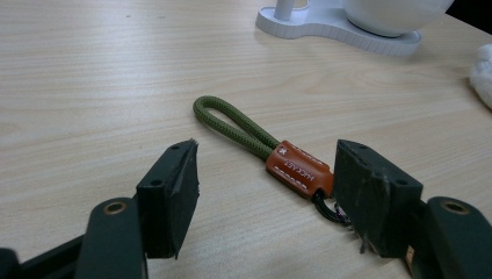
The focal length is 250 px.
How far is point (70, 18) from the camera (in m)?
0.232
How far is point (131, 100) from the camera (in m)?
0.171
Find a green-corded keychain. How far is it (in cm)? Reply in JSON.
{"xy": [304, 173], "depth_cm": 13.9}
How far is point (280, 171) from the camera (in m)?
0.143
